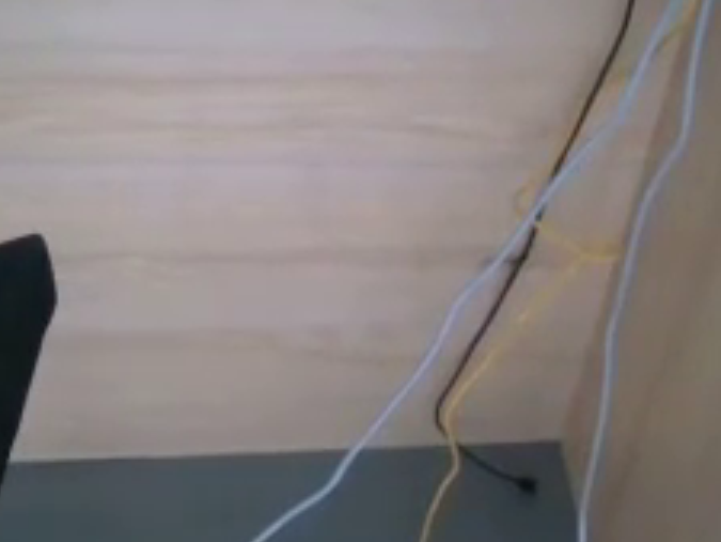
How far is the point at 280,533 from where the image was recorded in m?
1.214

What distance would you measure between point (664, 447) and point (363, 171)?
0.380 meters

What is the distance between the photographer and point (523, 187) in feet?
3.420

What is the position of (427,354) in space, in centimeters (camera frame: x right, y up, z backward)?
(7.6, -9.8, -119.3)

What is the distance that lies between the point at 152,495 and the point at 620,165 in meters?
0.646

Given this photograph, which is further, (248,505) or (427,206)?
(248,505)

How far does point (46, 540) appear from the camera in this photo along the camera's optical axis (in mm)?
1203

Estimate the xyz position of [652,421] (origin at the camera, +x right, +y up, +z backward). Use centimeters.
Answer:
(27.9, -14.8, -101.4)

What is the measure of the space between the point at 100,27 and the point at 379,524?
0.636m

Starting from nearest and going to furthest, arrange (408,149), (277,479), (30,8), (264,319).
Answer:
(30,8), (408,149), (264,319), (277,479)

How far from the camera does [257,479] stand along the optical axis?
4.127ft

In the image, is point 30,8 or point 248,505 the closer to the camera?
point 30,8

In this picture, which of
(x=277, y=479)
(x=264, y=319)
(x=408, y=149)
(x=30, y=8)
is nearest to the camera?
(x=30, y=8)

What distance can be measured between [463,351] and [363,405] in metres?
0.140

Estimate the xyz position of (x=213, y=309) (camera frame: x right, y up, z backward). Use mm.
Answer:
(-151, -45, -1121)

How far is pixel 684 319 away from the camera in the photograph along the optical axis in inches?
37.07

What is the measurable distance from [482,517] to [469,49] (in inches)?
22.21

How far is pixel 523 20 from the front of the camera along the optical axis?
917 millimetres

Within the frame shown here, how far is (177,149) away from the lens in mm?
980

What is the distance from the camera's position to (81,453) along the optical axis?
1.261 metres

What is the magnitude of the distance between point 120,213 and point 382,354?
0.336 metres

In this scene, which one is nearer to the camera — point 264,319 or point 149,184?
point 149,184

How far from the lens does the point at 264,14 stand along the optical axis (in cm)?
89.9
